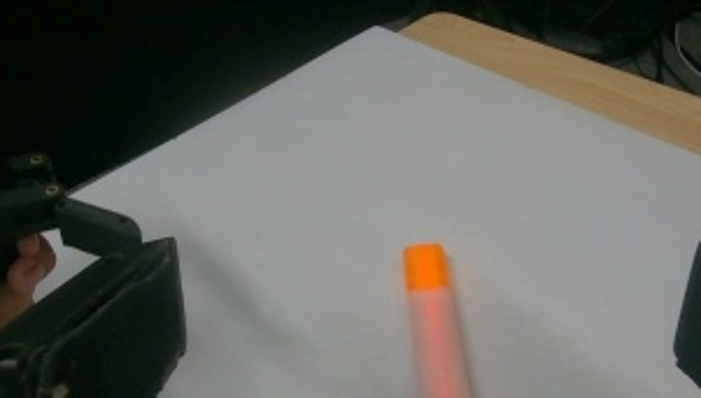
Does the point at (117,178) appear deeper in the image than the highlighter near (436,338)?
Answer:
yes
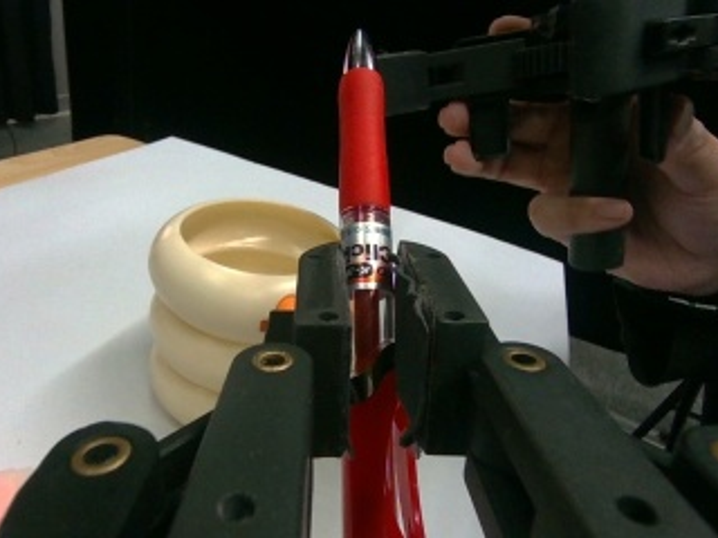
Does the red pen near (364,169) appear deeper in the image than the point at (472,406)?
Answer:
yes
